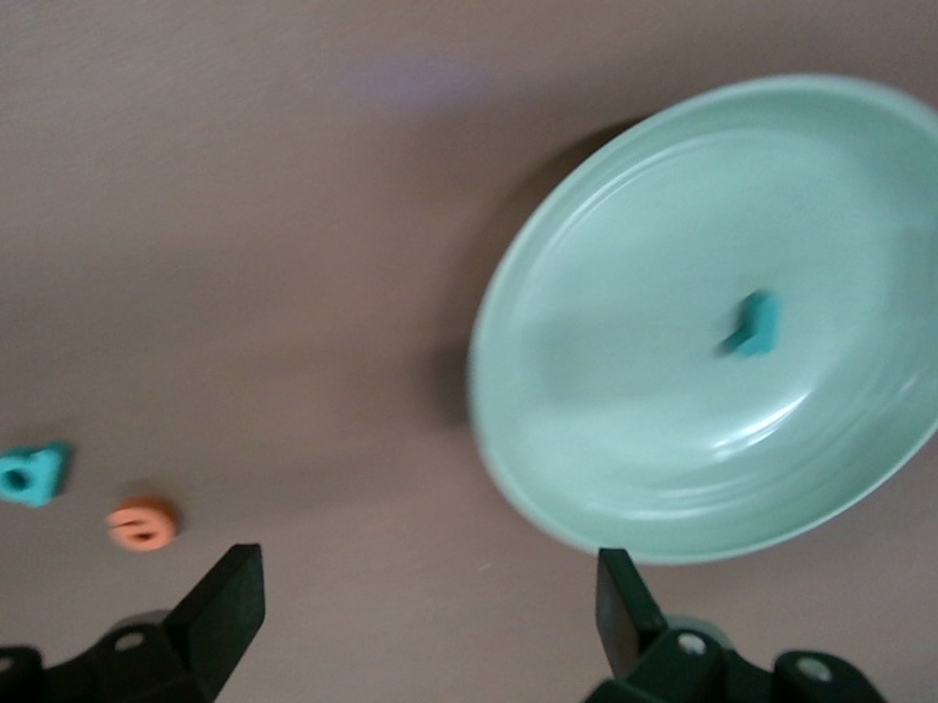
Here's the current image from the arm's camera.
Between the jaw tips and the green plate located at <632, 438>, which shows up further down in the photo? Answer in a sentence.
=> In the photo, the jaw tips appear further down.
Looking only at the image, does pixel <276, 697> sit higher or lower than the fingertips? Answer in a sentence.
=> Pixel <276, 697> is lower in the image.
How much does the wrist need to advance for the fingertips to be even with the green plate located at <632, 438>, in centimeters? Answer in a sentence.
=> The axial distance from the jaws to the green plate located at <632, 438> is 8.8 cm.
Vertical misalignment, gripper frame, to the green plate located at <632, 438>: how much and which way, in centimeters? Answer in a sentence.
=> Measured in the wrist cam image, the green plate located at <632, 438>'s vertical distance from the end effector's aim line is 1.2 cm up.
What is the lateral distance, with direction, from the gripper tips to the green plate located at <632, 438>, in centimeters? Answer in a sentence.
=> To be in line with the green plate located at <632, 438>, the fingertips should slide 8.2 cm to the right.
